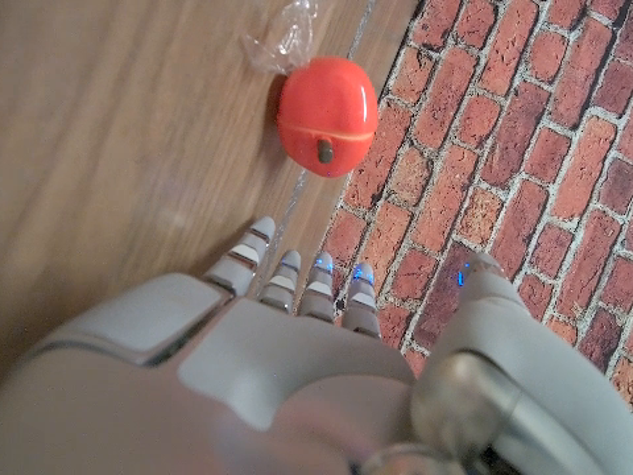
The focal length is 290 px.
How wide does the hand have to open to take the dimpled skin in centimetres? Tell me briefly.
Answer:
The dimpled skin: about 5.3 centimetres.
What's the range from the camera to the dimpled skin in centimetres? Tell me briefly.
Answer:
It's roughly 14.8 centimetres from the lens.
